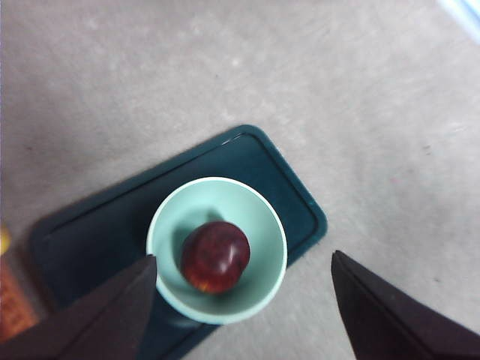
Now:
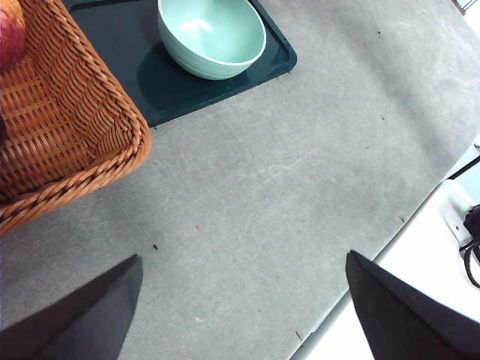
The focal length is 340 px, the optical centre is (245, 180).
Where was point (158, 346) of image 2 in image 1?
out of view
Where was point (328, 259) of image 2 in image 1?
out of view
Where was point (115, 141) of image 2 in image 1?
out of view
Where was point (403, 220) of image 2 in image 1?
out of view
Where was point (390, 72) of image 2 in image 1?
[442, 205]
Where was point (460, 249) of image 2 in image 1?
out of view
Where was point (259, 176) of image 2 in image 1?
out of view
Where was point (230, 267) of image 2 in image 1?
out of view
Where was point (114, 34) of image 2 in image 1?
[104, 253]
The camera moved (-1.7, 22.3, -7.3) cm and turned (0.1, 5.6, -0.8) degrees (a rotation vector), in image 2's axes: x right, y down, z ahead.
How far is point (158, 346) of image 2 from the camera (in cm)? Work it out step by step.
Same point in image 1: out of view, so can't triangulate
Estimated depth ≈ 27.3 cm
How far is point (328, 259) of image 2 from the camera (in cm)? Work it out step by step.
Same point in image 1: out of view, so can't triangulate
Estimated depth ≈ 37.6 cm
